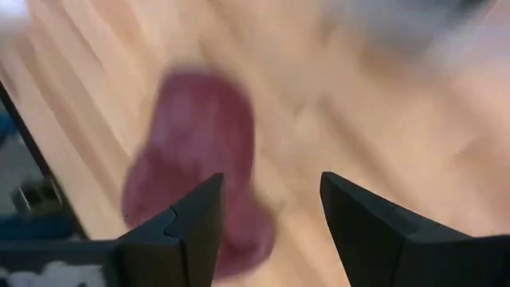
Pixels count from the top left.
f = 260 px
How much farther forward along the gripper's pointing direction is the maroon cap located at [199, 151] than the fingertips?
The forward distance from the fingertips along the gripper's axis to the maroon cap located at [199, 151] is 20.3 cm.
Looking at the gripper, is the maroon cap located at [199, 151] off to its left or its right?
To bring the tool in line with the maroon cap located at [199, 151], nudge it left.
